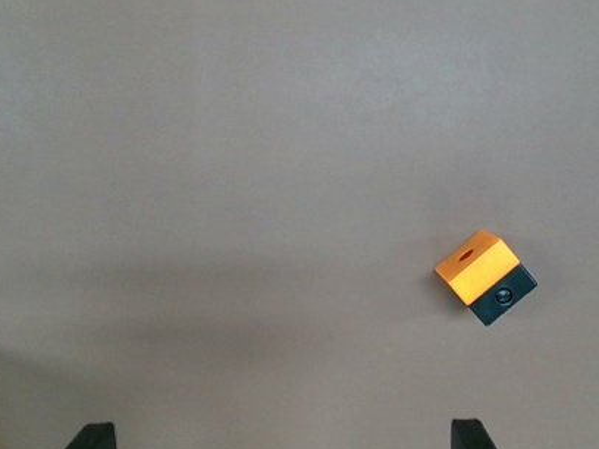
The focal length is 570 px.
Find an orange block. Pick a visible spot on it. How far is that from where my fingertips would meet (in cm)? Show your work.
Where the fingertips would meet: at (284, 429), depth ≈ 16.4 cm
Orange block: at (483, 260), depth ≈ 58.7 cm
Ahead = object depth - fingertip depth = 58.7 - 16.4 = 42.3 cm
Right of the fingertips ≈ 17.8 cm
Down from the fingertips ≈ -2.0 cm
Distance = sqrt(ahead^2 + right^2 + down^2) = sqrt(42.3^2 + 17.8^2 + (-2.0)^2) = 45.9 cm
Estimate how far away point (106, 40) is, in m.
0.63
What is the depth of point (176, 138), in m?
0.64
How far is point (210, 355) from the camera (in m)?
0.68
